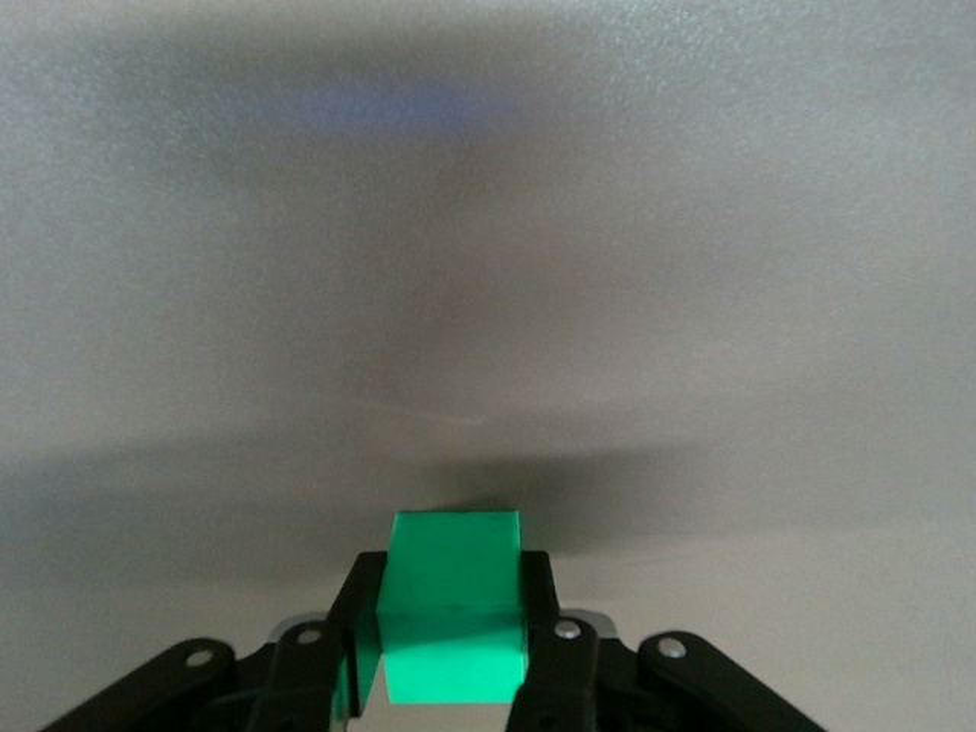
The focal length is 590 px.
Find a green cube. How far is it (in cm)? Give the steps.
Pixel: (449, 609)
Edge pixels: (451, 513), (451, 702)
Size in pixels = 702 - 513 = 189 px
Physical size ≈ 4.6 cm
Distance from the camera = focal length * physical size / size in pixels = 590 * 4.6 / 189 = 14.4 cm
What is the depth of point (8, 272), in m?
0.136
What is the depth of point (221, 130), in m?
0.122
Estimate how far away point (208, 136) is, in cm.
12.2
